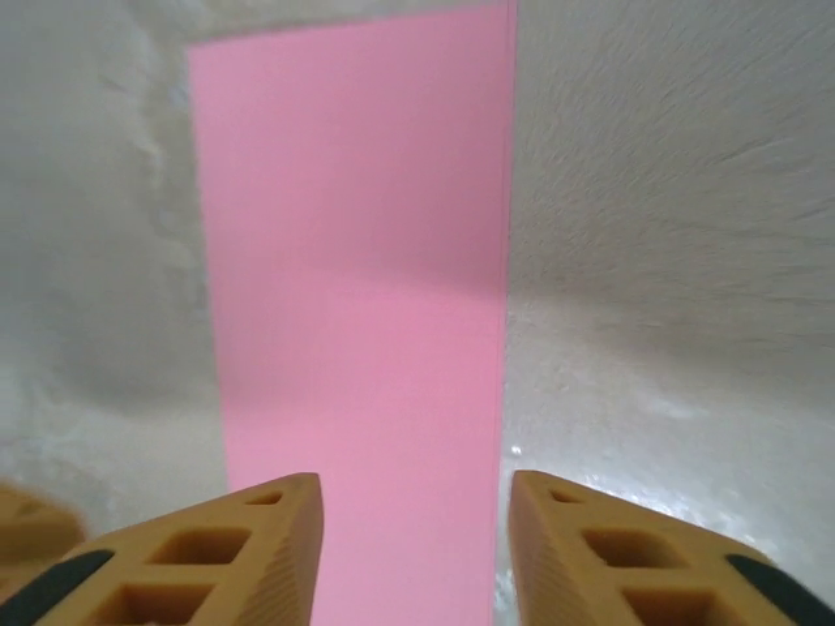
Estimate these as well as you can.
Operator: In the wrist camera's image, what's the vertical gap between the pink paper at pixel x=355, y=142 and the gripper's pointing direction? Use cm.
Robot: up 5.1 centimeters
Operator: The pink paper sits on which side of the fingers, left or right?
Robot: left
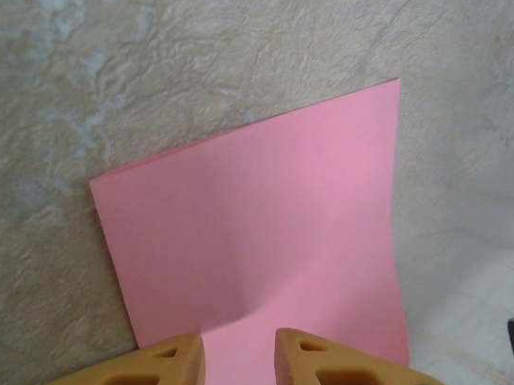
Operator: In the wrist camera's image, what's the vertical gap between the pink paper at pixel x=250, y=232 and the gripper's pointing direction? Use cm.
Robot: up 2.7 centimeters
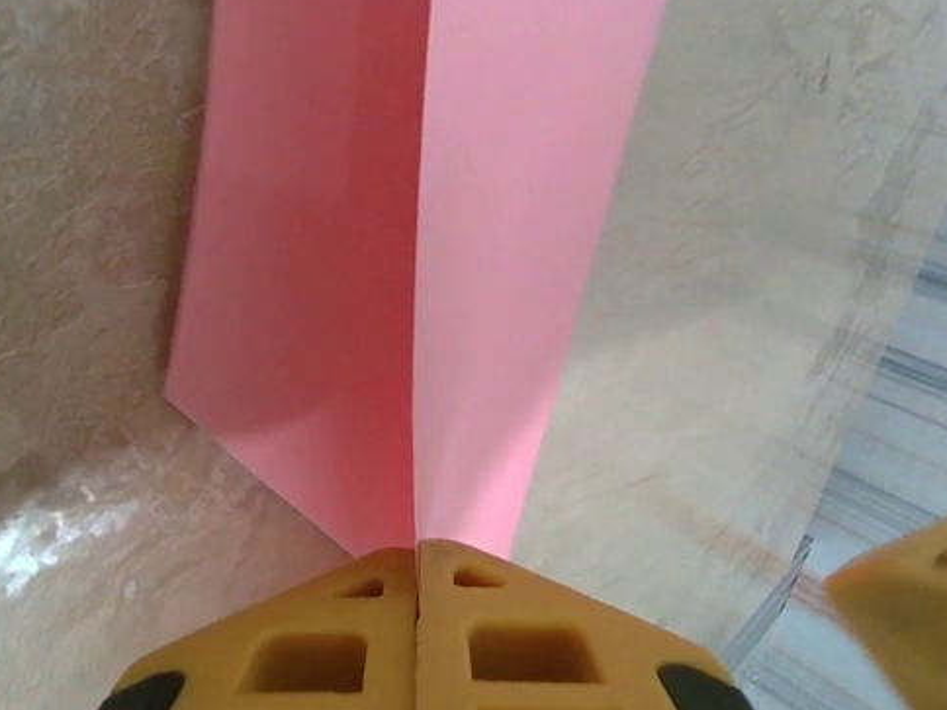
Operator: In the wrist camera's image, what's the vertical gap between the pink paper at pixel x=407, y=171 and the gripper's pointing direction? Use cm.
Robot: up 4.0 centimeters
